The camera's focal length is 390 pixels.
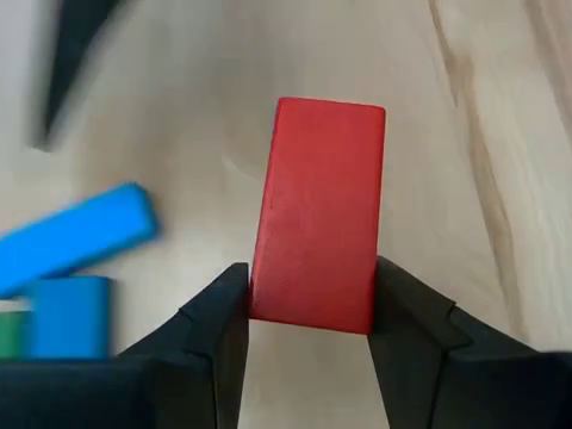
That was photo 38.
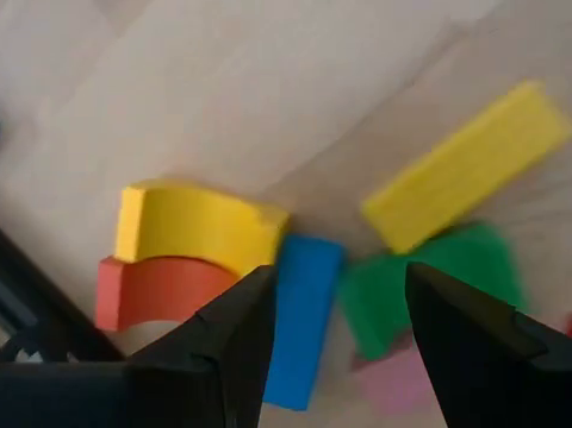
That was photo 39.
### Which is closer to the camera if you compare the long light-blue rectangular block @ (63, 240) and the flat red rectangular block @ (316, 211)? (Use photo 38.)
The flat red rectangular block

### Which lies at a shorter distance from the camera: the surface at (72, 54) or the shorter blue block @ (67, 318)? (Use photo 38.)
The surface at (72, 54)

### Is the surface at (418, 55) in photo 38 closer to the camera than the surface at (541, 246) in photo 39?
No

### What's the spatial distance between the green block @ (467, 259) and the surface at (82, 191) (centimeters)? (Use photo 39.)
17 cm

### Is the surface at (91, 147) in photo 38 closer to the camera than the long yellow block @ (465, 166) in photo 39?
No

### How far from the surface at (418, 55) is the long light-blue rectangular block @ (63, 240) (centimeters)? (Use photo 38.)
19 cm

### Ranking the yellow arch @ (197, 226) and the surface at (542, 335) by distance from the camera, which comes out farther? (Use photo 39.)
The yellow arch @ (197, 226)

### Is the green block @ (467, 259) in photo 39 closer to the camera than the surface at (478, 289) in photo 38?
Yes

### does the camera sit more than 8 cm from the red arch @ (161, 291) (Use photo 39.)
Yes

